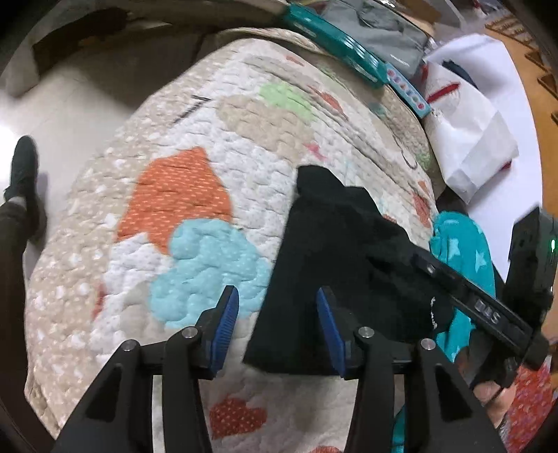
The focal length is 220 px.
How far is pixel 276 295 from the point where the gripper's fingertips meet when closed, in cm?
2.9

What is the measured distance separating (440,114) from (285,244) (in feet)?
2.324

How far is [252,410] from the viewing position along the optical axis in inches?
4.76

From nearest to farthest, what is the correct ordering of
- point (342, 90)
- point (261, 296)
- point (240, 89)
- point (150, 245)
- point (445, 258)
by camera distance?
point (150, 245) → point (261, 296) → point (240, 89) → point (445, 258) → point (342, 90)

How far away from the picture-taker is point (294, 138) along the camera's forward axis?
24.0 cm

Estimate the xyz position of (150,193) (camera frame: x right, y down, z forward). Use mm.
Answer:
(-98, -31, 141)

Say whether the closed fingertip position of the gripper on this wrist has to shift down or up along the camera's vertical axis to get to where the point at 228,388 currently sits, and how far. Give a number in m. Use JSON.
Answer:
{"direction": "down", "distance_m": 0.073}

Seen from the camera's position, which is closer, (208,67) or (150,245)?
(150,245)

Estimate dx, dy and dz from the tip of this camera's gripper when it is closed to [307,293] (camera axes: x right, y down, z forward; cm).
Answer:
(2.3, 1.2, 3.3)

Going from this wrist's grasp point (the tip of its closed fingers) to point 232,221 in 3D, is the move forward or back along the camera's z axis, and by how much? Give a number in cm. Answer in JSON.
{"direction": "forward", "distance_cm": 3.6}

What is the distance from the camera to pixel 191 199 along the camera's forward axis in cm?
15.5

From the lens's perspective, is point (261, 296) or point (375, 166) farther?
point (375, 166)

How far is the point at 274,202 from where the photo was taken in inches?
7.66

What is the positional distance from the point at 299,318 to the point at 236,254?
0.222 feet

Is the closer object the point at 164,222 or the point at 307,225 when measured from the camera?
the point at 164,222

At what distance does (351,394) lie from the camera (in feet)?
0.558

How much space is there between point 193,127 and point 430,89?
0.756m

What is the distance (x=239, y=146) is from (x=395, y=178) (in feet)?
1.095

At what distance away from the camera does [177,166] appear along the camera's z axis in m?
0.158

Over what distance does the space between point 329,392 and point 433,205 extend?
19.75 inches

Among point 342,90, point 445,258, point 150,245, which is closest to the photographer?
point 150,245

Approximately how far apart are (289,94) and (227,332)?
0.316 metres

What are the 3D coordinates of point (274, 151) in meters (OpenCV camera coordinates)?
(-0.004, -0.087, 0.213)

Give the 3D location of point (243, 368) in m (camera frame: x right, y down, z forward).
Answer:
(-0.025, 0.096, 0.131)

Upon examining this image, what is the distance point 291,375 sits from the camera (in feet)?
0.485

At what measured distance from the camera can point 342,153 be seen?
11.97 inches

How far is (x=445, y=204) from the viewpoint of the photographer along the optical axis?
1.807 ft
